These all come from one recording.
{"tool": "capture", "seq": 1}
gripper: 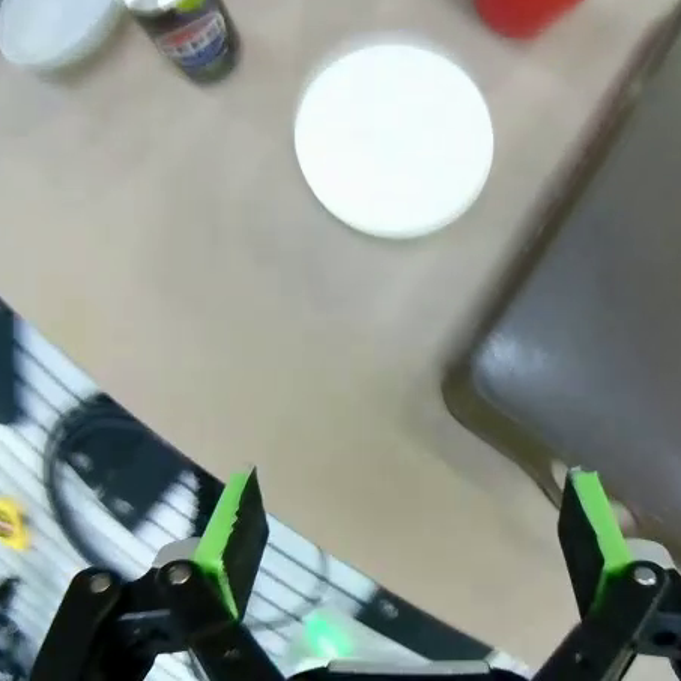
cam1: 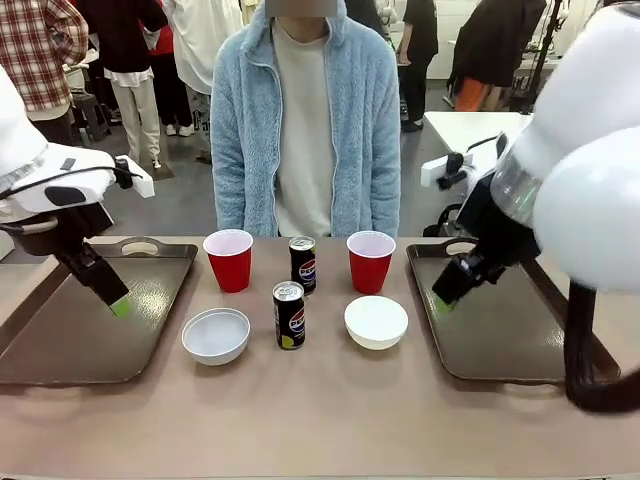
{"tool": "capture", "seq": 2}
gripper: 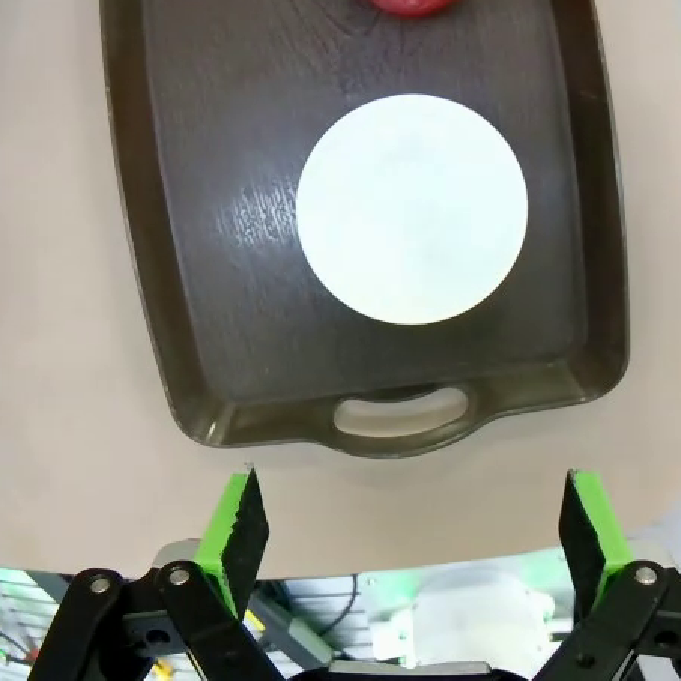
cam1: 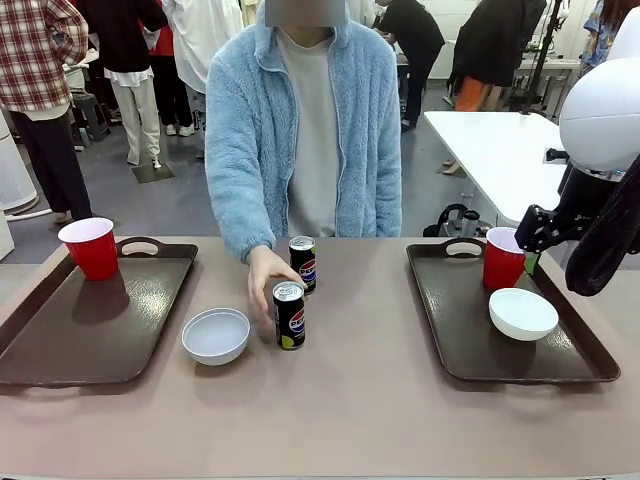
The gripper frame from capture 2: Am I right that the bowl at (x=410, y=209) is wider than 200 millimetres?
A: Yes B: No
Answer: B: No
